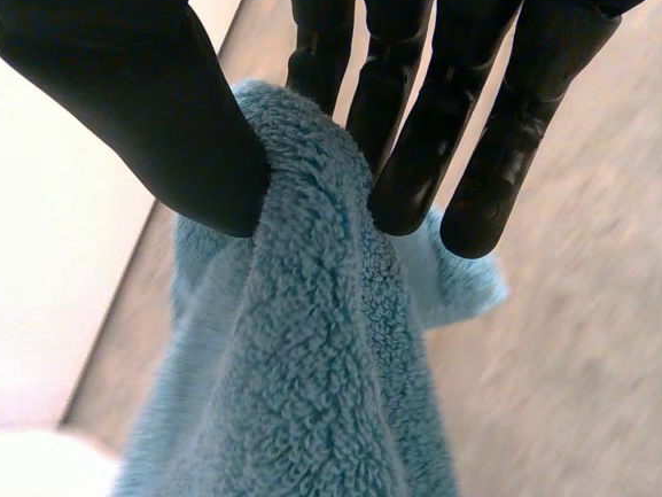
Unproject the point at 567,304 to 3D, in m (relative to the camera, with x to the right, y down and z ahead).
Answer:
(0.286, 0.068, 0.544)

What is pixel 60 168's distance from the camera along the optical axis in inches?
28.02

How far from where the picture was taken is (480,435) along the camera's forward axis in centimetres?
54.5

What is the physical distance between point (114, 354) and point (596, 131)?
85.8cm

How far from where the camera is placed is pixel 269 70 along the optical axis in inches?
33.59

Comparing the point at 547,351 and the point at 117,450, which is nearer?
the point at 547,351

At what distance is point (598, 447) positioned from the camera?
0.49 meters

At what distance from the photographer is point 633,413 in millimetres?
489

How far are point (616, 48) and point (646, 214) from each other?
236 millimetres

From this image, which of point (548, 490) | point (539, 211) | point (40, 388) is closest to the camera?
point (548, 490)

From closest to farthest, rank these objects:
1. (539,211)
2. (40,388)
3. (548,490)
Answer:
(548,490) < (539,211) < (40,388)

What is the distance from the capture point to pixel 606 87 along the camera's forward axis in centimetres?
59.0

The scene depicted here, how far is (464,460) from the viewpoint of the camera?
54.5 centimetres

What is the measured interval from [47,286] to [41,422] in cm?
24.6

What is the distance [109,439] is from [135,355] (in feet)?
0.48

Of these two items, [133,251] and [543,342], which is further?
[133,251]

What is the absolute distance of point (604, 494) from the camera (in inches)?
18.95

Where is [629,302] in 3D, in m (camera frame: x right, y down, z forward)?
(0.345, 0.062, 0.518)

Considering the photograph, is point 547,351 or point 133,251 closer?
point 547,351

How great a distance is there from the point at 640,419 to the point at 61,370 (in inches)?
34.06

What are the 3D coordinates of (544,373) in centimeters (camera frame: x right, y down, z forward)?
(25.4, 14.9, 53.5)

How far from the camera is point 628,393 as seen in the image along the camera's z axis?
0.50 m

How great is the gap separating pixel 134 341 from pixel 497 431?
0.62 meters
